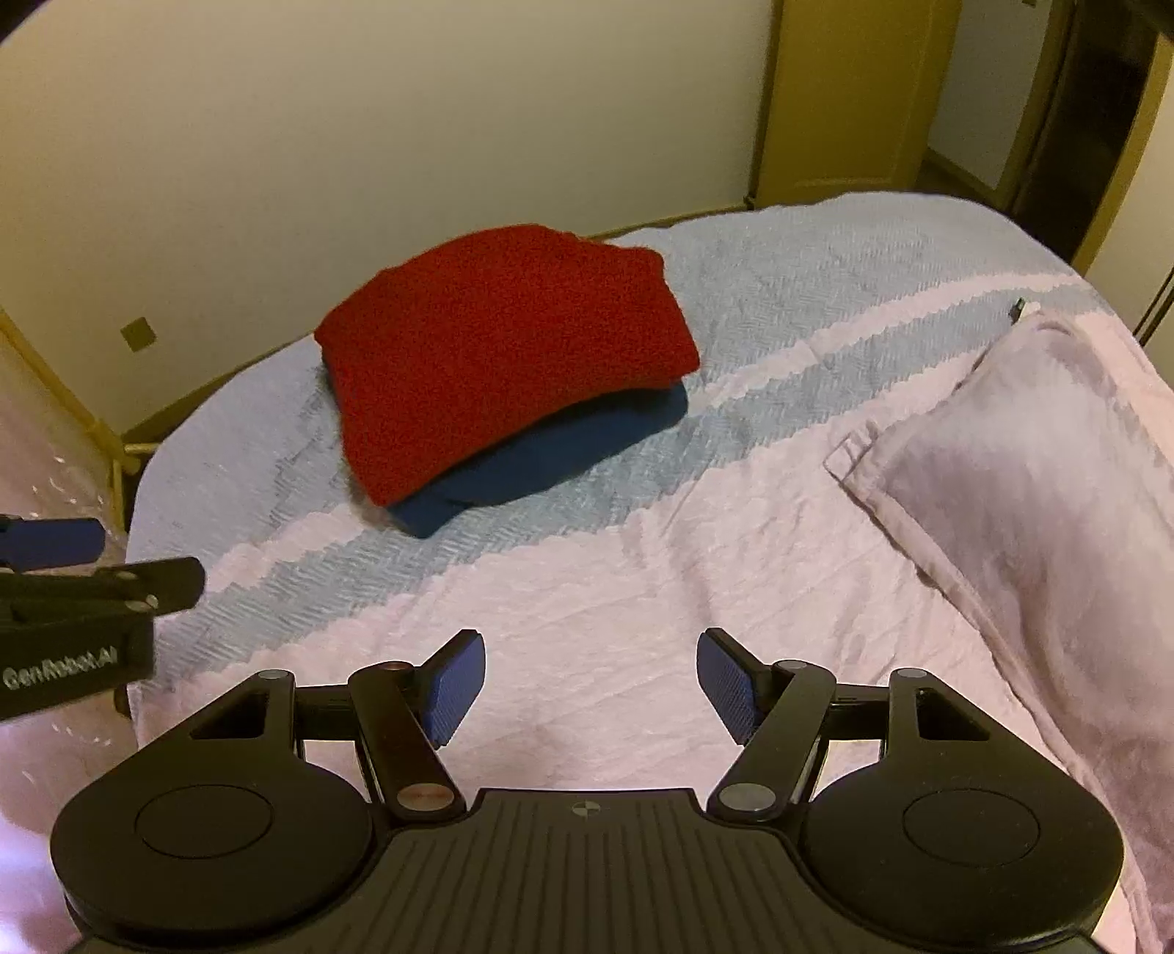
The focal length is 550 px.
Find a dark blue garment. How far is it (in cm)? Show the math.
Pixel: (569, 442)
Endpoints: (401, 525), (682, 385)
Span in the image = √((682 - 401)² + (525 - 385)²) = 314 px
Real span ≈ 27.5 cm
Distance = focal length × real span / span in the image = 550 × 27.5 / 314 = 48.2 cm
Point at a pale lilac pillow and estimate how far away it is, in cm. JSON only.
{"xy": [1029, 492], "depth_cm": 37.0}
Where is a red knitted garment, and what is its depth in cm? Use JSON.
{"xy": [499, 329], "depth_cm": 40.8}
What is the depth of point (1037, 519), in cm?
36.3
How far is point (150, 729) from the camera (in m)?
0.347
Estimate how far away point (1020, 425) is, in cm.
39.6
